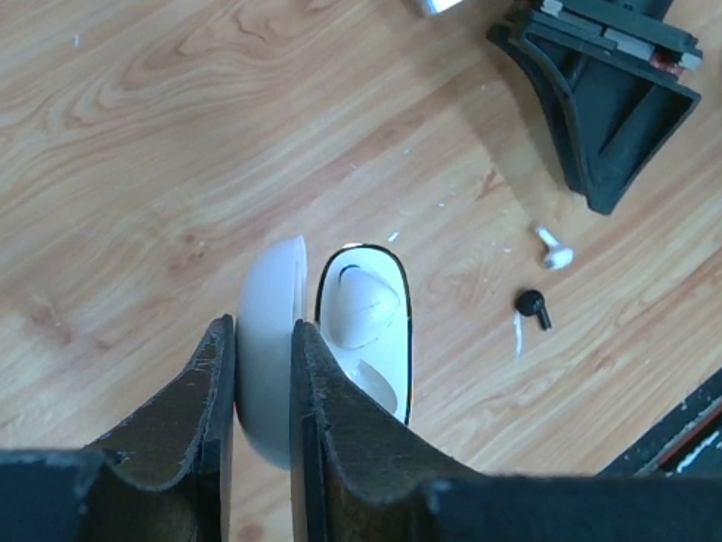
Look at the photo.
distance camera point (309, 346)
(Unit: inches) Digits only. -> 5
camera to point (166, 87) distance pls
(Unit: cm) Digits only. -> 36
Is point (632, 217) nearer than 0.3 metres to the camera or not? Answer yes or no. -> no
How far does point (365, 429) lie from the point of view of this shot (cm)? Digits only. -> 9
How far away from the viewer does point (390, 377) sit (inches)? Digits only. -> 6
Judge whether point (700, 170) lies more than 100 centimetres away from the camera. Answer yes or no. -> no
